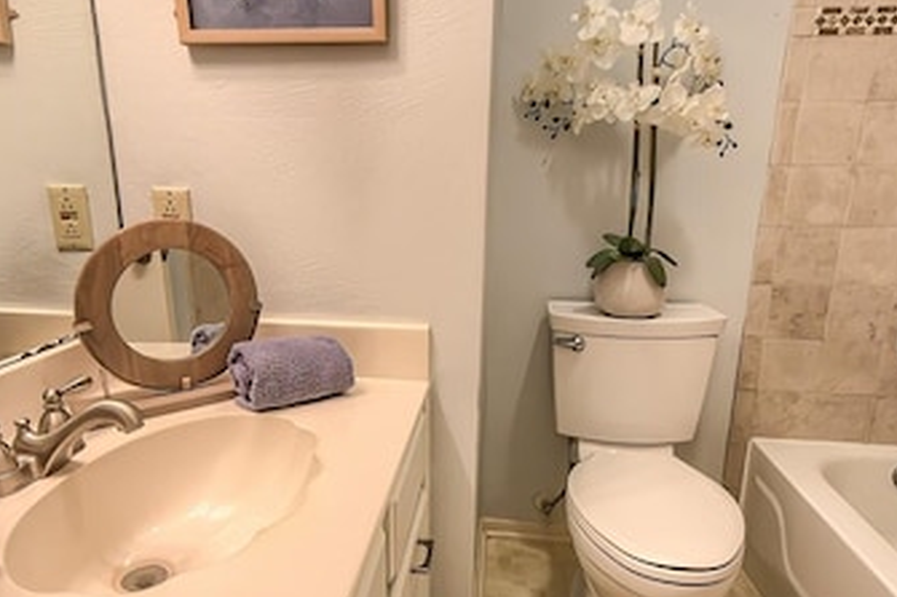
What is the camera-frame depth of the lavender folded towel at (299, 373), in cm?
101.4
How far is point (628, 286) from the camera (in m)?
1.587
